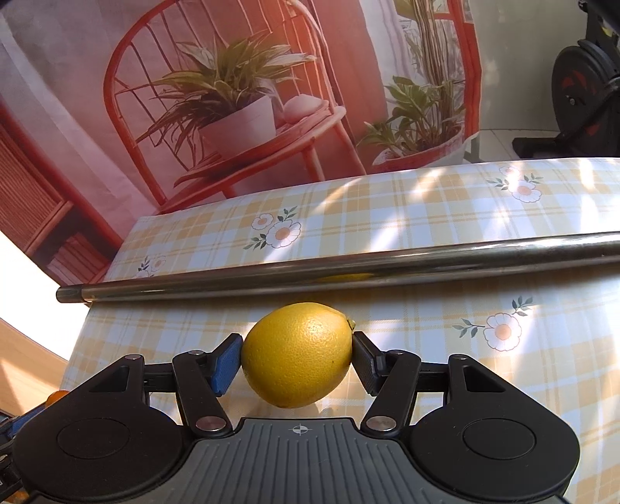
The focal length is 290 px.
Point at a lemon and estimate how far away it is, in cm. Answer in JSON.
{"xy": [295, 354], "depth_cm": 11.0}
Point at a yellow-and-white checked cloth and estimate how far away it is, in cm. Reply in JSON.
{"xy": [414, 209], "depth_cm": 26.2}
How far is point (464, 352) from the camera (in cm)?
17.0
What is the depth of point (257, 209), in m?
0.347
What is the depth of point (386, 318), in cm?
20.7
